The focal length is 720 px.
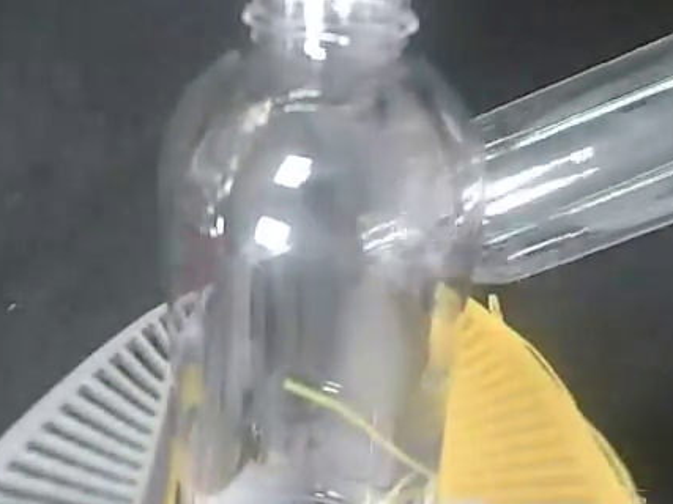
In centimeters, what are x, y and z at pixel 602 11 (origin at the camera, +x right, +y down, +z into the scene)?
(6.8, -6.2, 18.3)

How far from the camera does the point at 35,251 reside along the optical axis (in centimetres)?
21.1

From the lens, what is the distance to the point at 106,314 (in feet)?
0.718

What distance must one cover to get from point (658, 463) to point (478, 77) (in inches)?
5.37

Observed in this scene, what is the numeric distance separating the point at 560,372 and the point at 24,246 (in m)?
0.166

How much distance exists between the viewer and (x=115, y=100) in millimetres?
194

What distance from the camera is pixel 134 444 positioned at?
11.8 cm

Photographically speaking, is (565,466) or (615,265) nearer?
(565,466)

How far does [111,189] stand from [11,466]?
110 millimetres

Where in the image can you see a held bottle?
(323, 151)

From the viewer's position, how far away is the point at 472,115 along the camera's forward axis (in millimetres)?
193

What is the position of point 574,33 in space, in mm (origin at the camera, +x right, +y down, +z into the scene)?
(62, -57, 185)

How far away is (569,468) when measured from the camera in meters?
0.114

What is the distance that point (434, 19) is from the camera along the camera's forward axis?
18.4 cm

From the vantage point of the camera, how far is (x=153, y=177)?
0.202m

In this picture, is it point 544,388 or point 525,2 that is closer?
point 544,388

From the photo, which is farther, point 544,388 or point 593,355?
point 593,355

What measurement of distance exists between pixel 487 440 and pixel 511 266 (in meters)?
0.090
